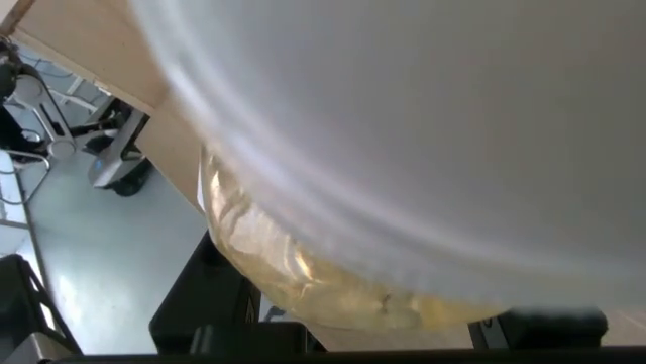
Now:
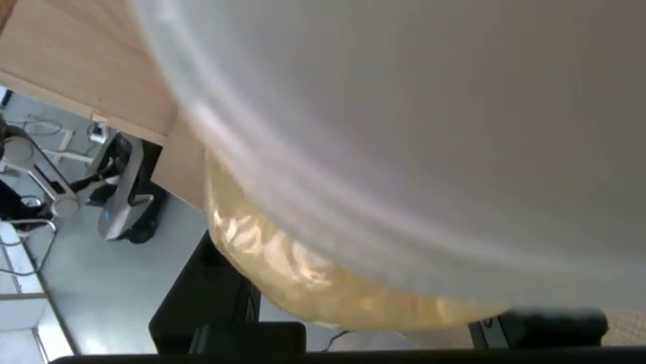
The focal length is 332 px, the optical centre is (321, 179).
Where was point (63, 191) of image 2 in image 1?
[62, 134]
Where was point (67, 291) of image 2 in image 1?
[48, 227]
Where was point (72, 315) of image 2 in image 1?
[48, 251]
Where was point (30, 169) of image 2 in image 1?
[36, 107]
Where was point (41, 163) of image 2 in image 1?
[47, 103]
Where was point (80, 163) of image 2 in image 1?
[84, 109]
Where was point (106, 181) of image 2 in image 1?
[104, 132]
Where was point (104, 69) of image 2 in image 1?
[111, 44]
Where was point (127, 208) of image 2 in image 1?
[119, 161]
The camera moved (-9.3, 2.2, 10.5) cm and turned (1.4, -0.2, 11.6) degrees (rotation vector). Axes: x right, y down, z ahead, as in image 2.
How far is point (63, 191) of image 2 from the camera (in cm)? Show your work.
In image 1: (62, 134)
Lens distortion: small
Corrected for the turn = (62, 134) rotated by (-1.4, 0.2, -11.6) degrees = (61, 195)
Shift in y = 195 - 191 = 4 px, too small to triangulate
Estimated depth ≈ 151.2 cm
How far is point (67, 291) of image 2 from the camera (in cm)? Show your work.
In image 1: (48, 227)
Lens distortion: small
Corrected for the turn = (48, 227) rotated by (-1.4, 0.2, -11.6) degrees = (64, 289)
Shift in x = 64 - 67 = -3 px, too small to triangulate
Estimated depth ≈ 201.6 cm
